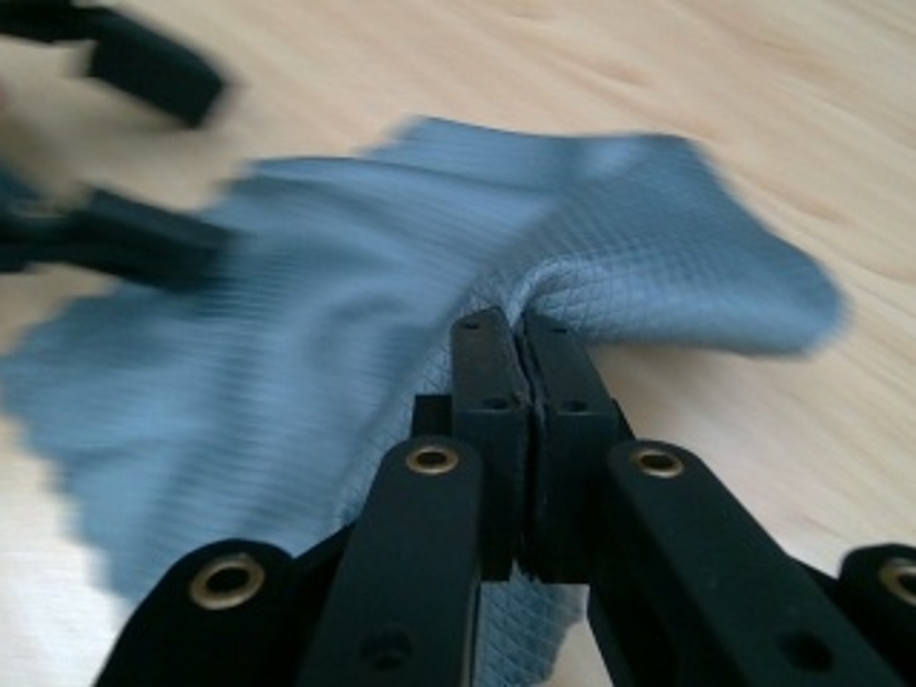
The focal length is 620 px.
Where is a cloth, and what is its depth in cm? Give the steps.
Position in the image: (324, 316)
Edge pixels: (40, 453), (718, 181)
Size in pixels = sqrt((718 - 40)^2 + (453 - 181)^2) = 731 px
Real size ≈ 19.0 cm
Depth = focal length * real size / size in pixels = 620 * 19.0 / 731 = 16.1 cm
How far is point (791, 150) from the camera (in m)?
0.221
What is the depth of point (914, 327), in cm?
18.9
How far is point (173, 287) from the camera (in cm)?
17.3
